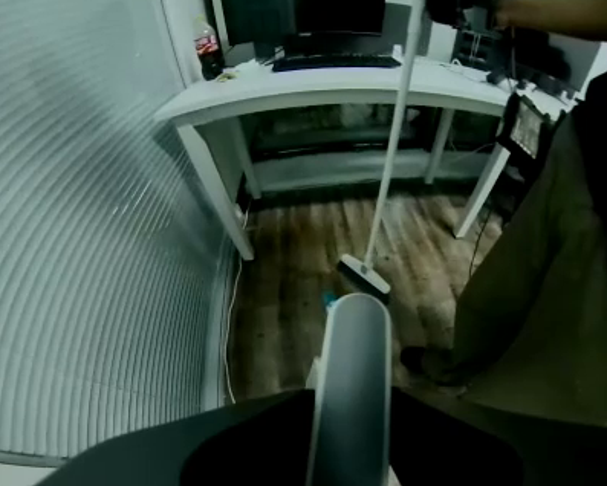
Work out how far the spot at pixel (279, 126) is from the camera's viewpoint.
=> 77 inches
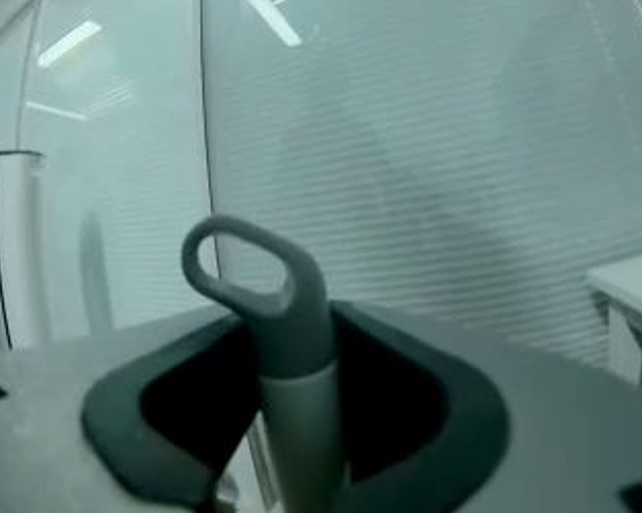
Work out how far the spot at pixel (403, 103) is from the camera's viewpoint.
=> 23 inches
